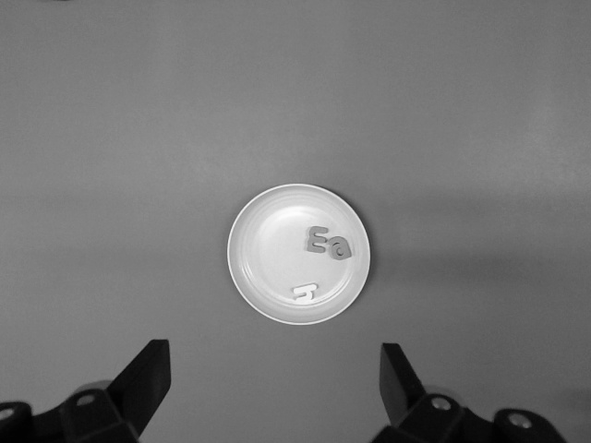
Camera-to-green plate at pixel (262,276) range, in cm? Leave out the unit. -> 52.9
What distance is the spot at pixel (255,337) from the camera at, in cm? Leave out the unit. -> 54.9
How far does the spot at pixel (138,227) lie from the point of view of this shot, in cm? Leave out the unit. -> 55.2
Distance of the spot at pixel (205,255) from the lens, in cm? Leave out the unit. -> 54.3
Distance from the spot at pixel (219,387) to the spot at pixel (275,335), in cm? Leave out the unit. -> 13.2
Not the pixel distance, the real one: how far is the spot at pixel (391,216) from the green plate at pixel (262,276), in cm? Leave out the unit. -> 20.5
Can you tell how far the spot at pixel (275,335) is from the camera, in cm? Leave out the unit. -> 54.4
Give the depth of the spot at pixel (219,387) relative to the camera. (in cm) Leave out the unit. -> 56.8
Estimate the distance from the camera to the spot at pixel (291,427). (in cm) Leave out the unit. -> 55.9
